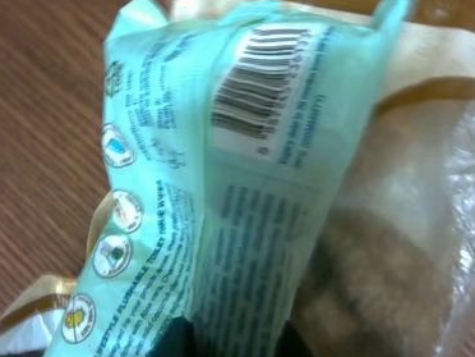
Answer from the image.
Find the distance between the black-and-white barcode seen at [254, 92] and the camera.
8.0 cm

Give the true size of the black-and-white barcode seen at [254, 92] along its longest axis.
2.6 cm

